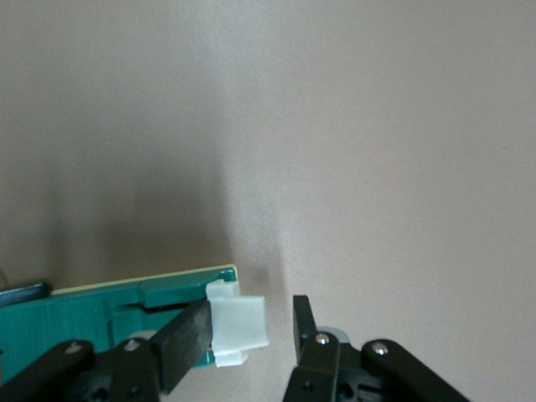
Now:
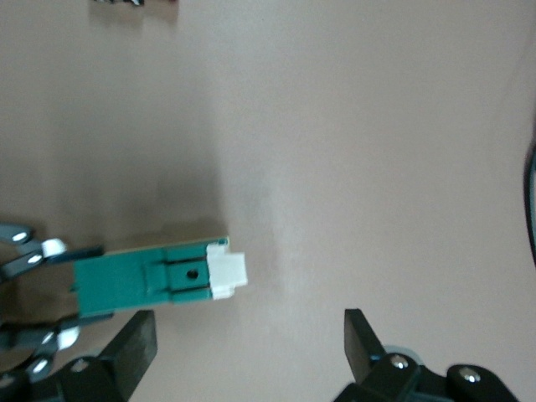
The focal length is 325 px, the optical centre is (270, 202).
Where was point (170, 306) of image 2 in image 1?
hidden
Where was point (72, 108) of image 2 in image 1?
[16, 82]
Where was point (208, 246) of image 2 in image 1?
[209, 284]
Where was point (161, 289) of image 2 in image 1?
hidden
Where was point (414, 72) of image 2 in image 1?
[472, 53]
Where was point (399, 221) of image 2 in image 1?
[460, 244]
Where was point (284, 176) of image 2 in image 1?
[310, 182]
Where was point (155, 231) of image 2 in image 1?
[131, 258]
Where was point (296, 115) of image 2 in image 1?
[325, 103]
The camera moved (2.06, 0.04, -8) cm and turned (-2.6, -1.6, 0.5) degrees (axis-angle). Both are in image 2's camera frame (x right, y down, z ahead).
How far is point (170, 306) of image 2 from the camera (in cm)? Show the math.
Match in image 1: hidden, so can't triangulate
Depth by eye ≈ 28.1 cm
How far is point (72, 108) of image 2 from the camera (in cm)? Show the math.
Match in image 1: (16, 82)
Lens distortion: small
Corrected for the turn = (16, 82) rotated by (2.6, 1.6, -0.5) degrees = (25, 70)
Parallax in x = 25 - 72 = -47 px
Pixels from centre = 25 - 270 = -245 px
Depth = (focal length * move right - pixels from centre * move ahead) / parallax = (325 * 2.06 - (-245) * (-8)) / (-47) = (669.5 - 1960) / (-47) = -1290.5 / (-47) = 27.5 cm
